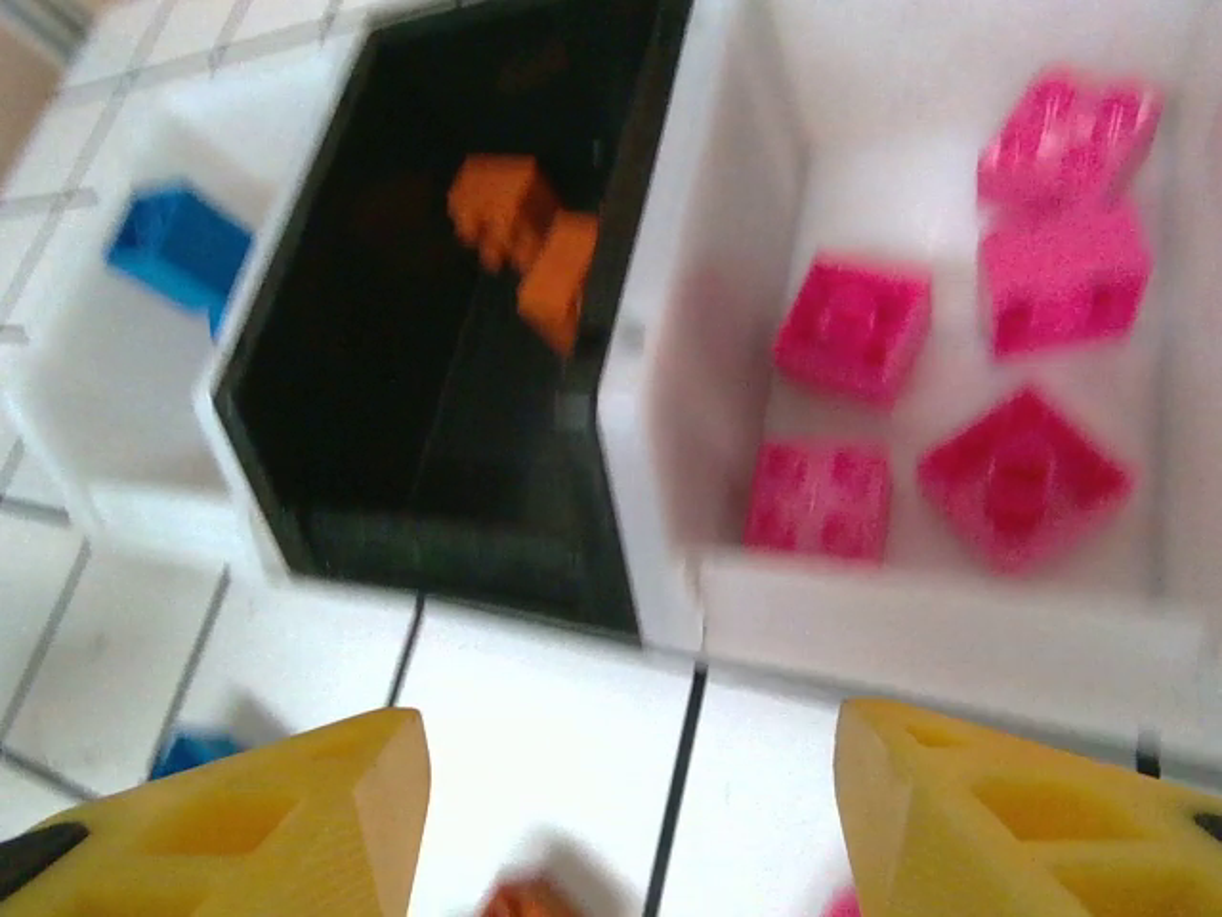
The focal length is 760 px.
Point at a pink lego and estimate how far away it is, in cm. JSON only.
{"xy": [1020, 486], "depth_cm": 16.3}
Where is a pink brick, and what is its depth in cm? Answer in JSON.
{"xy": [854, 329], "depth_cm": 19.1}
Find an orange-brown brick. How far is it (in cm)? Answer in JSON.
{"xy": [548, 295], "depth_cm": 22.9}
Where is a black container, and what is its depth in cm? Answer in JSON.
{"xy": [413, 438], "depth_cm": 26.3}
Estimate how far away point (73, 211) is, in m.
0.485
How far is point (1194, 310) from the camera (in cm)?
16.8
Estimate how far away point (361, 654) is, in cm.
25.4
